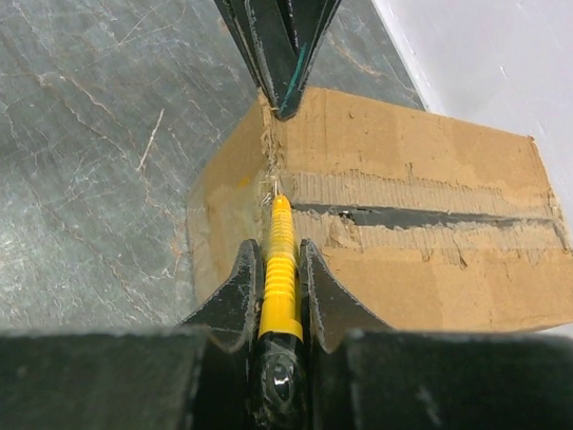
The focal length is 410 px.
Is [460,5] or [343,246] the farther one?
[460,5]

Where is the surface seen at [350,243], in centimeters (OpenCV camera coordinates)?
(3.4, 1.5, 22.1)

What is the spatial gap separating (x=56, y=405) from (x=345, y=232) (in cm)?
19.7

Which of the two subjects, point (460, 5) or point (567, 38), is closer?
point (567, 38)

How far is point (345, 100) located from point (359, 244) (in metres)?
0.092

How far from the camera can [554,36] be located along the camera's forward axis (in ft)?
1.520

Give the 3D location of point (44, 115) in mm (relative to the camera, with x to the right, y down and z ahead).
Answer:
(-199, -82, 335)

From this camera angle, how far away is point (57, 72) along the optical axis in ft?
1.150

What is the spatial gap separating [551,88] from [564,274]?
0.292 metres

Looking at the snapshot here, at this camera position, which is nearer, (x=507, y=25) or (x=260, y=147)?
(x=260, y=147)

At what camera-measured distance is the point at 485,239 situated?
272 mm

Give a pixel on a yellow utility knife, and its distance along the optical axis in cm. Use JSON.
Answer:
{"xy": [281, 265], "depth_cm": 12.0}

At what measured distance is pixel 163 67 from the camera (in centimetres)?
40.1

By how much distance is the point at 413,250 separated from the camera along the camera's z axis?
239 mm

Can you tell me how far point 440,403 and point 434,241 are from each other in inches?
9.09

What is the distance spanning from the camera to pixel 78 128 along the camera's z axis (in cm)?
34.5

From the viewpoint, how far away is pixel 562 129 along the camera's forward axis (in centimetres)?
48.4

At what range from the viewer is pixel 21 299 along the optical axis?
0.292m
